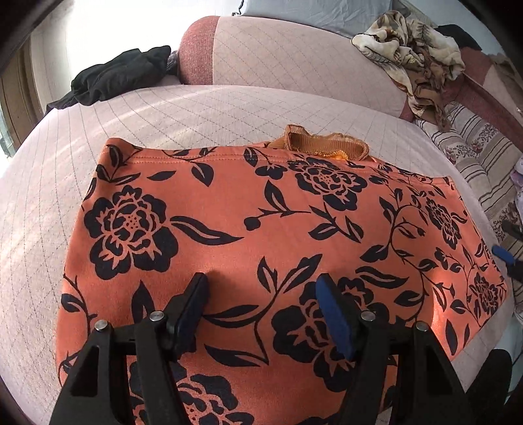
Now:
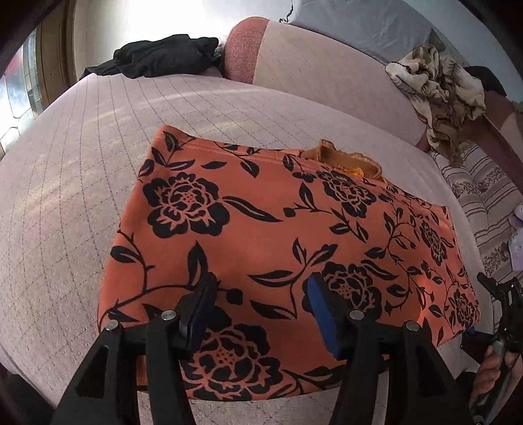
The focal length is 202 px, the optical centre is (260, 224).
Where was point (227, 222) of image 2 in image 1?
[176, 253]
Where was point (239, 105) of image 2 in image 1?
[195, 108]
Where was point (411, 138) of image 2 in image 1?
[392, 109]
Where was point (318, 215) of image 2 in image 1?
[292, 219]
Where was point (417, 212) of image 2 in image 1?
[418, 190]
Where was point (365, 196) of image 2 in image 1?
[353, 182]
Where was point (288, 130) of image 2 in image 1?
[251, 124]
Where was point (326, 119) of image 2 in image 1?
[295, 104]
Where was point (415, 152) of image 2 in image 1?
[400, 123]
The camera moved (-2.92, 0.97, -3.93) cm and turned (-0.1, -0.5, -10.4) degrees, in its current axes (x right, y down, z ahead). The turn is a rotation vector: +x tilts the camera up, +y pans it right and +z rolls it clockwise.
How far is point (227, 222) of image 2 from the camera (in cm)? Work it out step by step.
Same point in image 1: (176, 253)
Lens distortion: too large to triangulate
Depth by eye ≈ 15.2 cm
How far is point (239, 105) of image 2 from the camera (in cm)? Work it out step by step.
Same point in image 1: (195, 108)
Lens distortion: too large to triangulate
Depth by eye ≈ 31.3 cm
